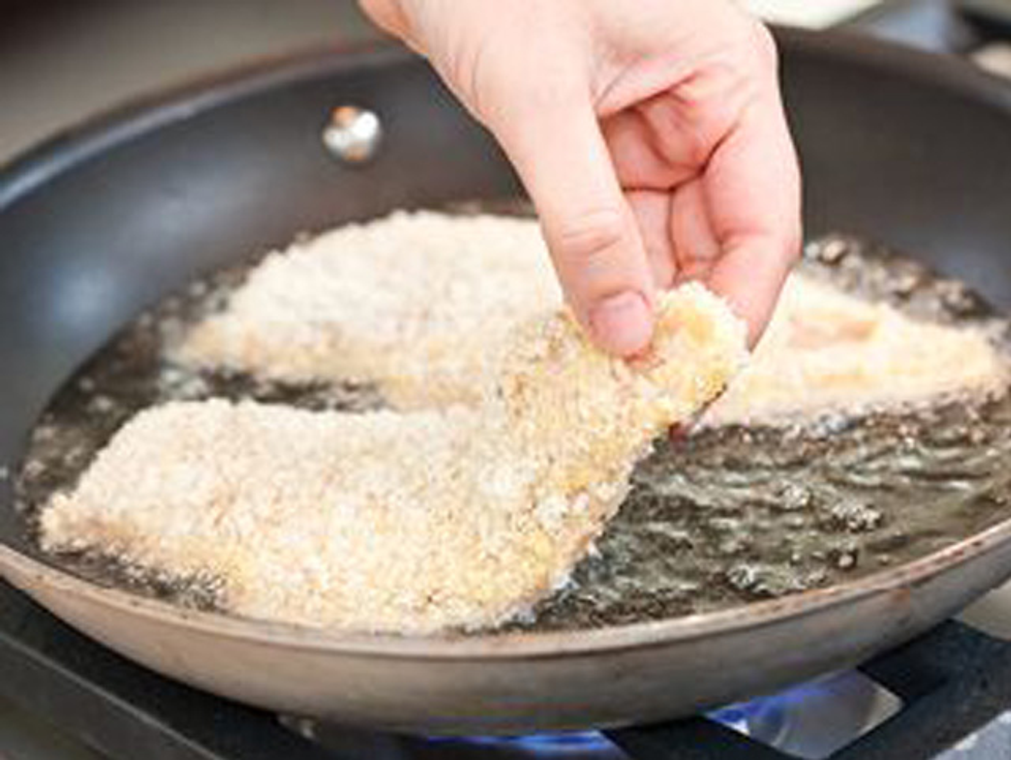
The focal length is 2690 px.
**Let me know the depth of the frying cutlet near (504, 275). Measure in metres.**
0.66 metres

**Which is farther away in this picture, the piece of breaded meat near (402, 484) or the spot at pixel (504, 179)?**
the spot at pixel (504, 179)

**Camera-wise, the spot at pixel (812, 112) or the spot at pixel (800, 451), which is closer?**
the spot at pixel (800, 451)

**Now find how far the frying cutlet near (504, 275) is from the spot at pixel (800, 451). Measure in metres.**
0.10 metres

